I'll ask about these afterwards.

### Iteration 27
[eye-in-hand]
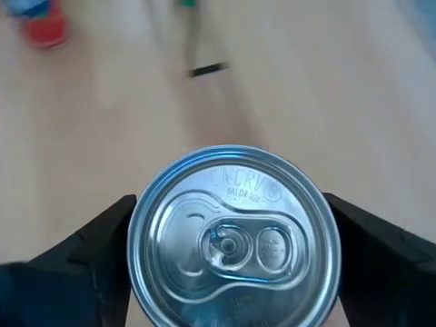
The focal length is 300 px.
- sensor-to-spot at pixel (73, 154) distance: 0.369 metres.
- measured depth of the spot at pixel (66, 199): 0.349 metres.
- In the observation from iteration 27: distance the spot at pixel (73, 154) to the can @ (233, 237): 0.353 metres.

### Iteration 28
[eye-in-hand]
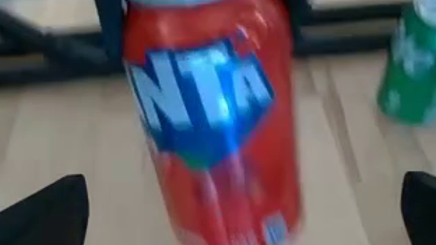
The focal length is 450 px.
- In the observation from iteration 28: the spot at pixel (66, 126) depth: 0.476 metres.
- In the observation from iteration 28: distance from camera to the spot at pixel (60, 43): 0.485 metres.
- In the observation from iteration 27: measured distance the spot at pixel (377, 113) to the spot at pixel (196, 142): 0.268 metres.
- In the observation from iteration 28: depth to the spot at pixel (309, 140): 0.452 metres.
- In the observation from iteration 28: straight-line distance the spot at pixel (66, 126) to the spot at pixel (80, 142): 0.030 metres.
